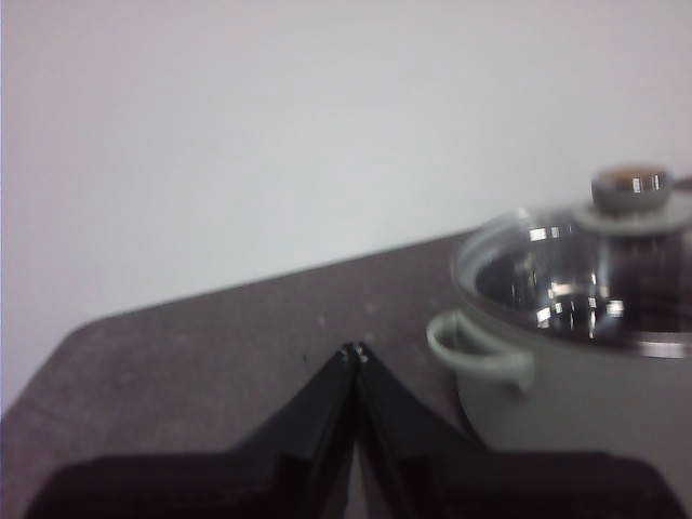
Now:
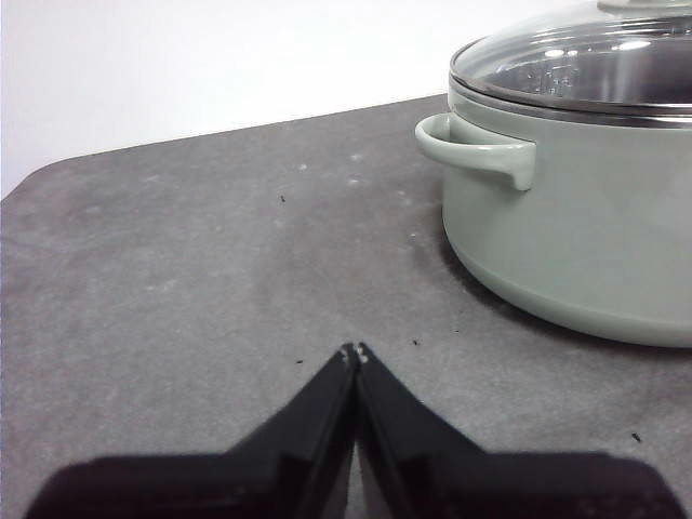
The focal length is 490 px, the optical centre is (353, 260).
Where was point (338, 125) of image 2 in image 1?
[352, 274]
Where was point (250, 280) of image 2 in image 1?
hidden
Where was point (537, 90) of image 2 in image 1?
[530, 269]
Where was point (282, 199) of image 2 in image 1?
[304, 358]
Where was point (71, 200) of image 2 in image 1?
[106, 365]
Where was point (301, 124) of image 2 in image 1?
[316, 273]
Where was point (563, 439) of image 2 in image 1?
out of view
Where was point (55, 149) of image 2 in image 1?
[91, 311]
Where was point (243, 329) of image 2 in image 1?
hidden
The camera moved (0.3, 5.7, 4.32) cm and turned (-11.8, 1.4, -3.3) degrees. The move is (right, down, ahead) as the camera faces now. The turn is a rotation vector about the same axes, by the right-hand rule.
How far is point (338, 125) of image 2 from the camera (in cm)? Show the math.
Match in image 1: (352, 274)
Lens distortion: small
With the camera's turn undone = (352, 274) rotated by (11.8, -1.4, 3.3) degrees = (342, 172)
Disparity in y = 172 - 125 = 47 px
Pixels from centre = 172 - 260 = -88 px
Depth = (focal length × move down - pixels from centre × move ahead) / disparity = (490 × 5.7 - (-88) × 4.32) / 47 = (2793 - (-380.16)) / 47 = 3173.16 / 47 = 67.5 cm
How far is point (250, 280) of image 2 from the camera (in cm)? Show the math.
Match in image 1: hidden, so can't triangulate
Depth by eye ≈ 39.1 cm
